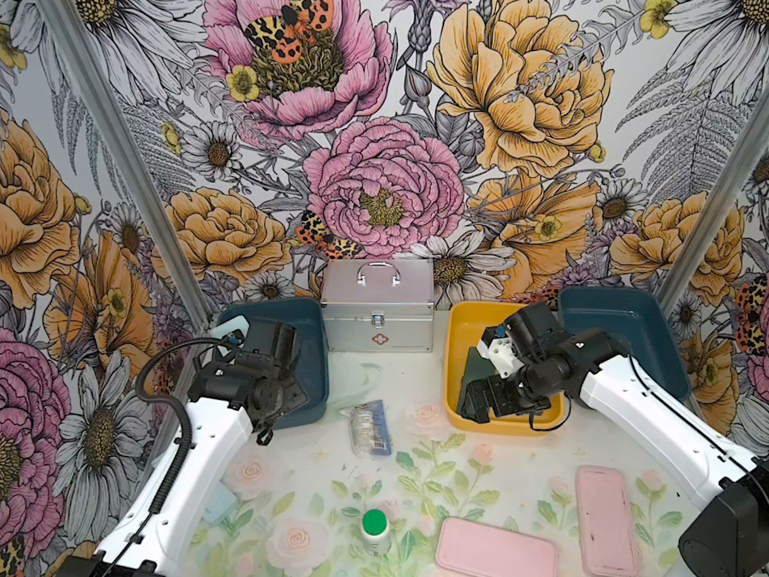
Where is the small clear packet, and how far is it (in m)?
(370, 434), 0.984 m
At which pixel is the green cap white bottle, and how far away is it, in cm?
(375, 526), 79.1 cm
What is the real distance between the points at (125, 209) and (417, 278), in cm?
61.0
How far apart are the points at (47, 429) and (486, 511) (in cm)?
74.8
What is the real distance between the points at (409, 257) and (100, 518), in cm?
81.8
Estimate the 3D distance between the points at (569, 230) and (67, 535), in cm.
113.1
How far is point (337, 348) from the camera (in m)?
1.164
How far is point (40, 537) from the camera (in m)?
0.726
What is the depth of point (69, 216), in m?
0.792
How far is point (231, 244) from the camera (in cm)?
111.2
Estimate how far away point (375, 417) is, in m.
1.023
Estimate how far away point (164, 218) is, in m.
1.042
